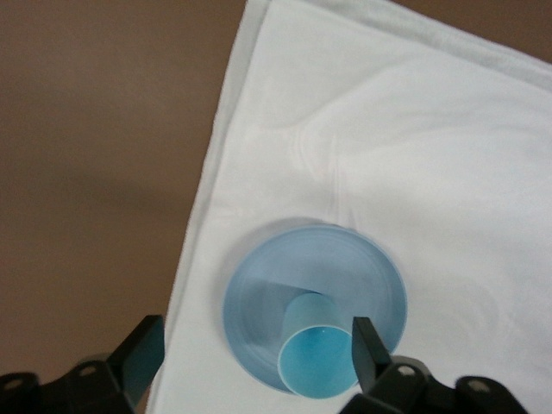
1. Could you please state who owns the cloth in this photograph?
The owner of the cloth cannot be determined from the photograph.
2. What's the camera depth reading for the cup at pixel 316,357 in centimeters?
34.3
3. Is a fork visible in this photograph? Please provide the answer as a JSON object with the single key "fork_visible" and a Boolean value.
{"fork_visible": false}
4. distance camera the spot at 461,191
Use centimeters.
35.6
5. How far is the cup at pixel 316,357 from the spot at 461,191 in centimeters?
23.3
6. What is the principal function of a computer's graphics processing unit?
A graphics processing unit performs many calculations in parallel, chiefly to render images and video.
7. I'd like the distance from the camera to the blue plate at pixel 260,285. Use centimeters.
36.5
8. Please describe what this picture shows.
The picture shows a light blue cup and a blue plate on a white cloth over a brown surface, with black gripper fingers visible at the lower edge.
